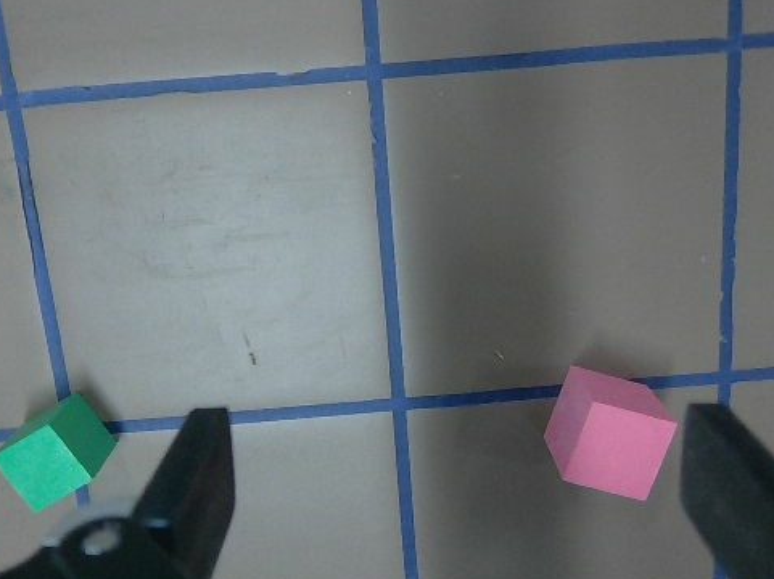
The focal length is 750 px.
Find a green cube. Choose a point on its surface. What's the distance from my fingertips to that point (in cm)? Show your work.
Where the fingertips would meet: at (455, 419), depth ≈ 15.9 cm
Green cube: at (61, 447), depth ≈ 49.4 cm
Ahead = object depth − fingertip depth = 49.4 − 15.9 = 33.5 cm
Right of the fingertips ≈ -23.5 cm
Down from the fingertips ≈ 10.0 cm
Distance = √(ahead² + right² + down²) = √(33.5² + (-23.5)² + 10.0²) = 42.1 cm
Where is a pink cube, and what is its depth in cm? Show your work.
Position in the image: (609, 433)
Opposite edges: (552, 415), (665, 453)
Size in the image = √((665 − 552)² + (453 − 415)²) = 119 px
Actual size ≈ 7.9 cm
Depth = focal length × actual size / size in the image = 750 × 7.9 / 119 = 49.8 cm
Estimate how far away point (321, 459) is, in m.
0.553
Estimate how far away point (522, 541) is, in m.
0.573
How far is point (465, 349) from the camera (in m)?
0.537
